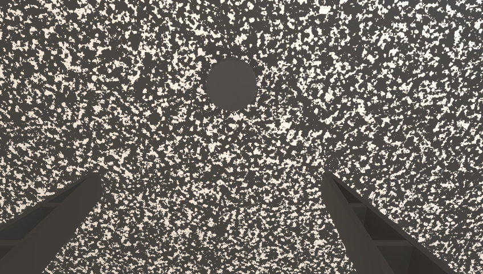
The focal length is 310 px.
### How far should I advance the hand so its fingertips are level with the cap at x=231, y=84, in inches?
Close to 8.3 in.

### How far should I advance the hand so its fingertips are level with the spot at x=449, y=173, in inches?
Close to 9.5 in.

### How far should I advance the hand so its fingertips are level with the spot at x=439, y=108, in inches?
Close to 9.4 in.

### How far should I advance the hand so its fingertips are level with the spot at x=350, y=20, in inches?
Close to 9.3 in.

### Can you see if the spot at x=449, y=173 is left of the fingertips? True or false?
false

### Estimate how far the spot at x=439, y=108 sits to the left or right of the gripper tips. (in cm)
Best guess: 23.6 cm right.

